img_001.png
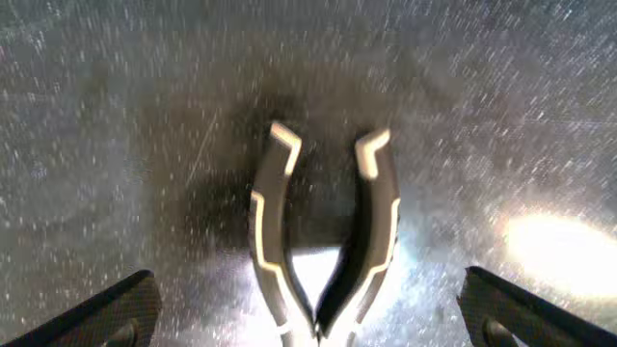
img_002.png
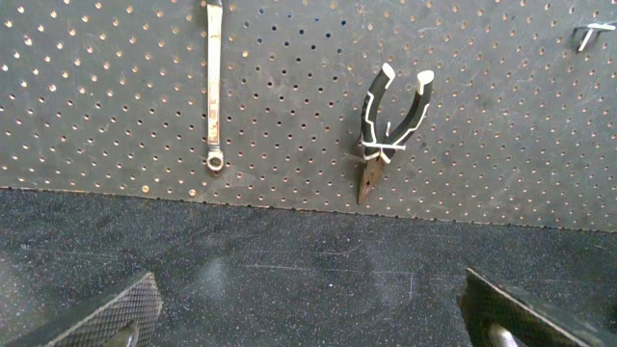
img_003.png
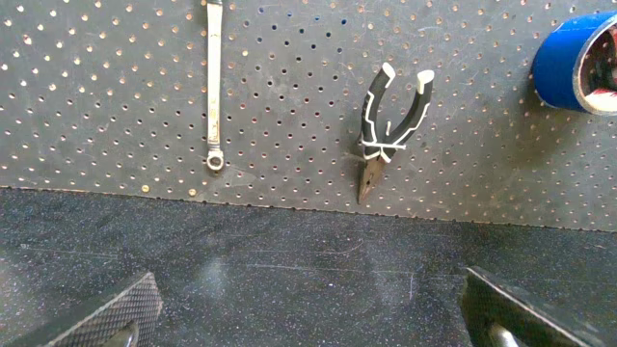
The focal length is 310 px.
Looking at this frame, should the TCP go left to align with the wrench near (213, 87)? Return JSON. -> {"answer": true}
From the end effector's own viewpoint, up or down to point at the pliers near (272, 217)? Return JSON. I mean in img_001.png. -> {"answer": "up"}
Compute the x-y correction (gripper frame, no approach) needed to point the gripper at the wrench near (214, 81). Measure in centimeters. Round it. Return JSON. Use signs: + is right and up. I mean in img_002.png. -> {"right_cm": -10, "up_cm": 2}
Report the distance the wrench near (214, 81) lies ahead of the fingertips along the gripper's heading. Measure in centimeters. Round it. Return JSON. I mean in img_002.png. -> {"answer_cm": 24}
